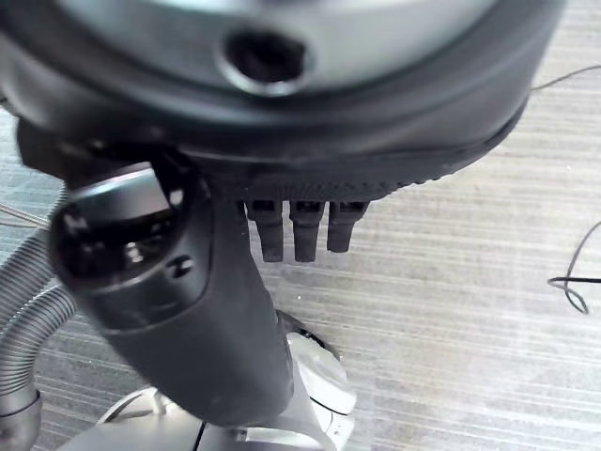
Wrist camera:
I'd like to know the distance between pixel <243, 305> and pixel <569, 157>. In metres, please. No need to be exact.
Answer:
0.85 metres.
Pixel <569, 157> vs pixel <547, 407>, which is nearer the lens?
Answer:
Pixel <547, 407>.
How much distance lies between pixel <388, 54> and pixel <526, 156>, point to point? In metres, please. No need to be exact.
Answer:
0.79 metres.
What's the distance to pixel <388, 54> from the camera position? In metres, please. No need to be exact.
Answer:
0.05 metres.
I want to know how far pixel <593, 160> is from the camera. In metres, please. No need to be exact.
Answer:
0.61 metres.
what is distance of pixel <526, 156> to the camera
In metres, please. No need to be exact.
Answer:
0.64 metres.
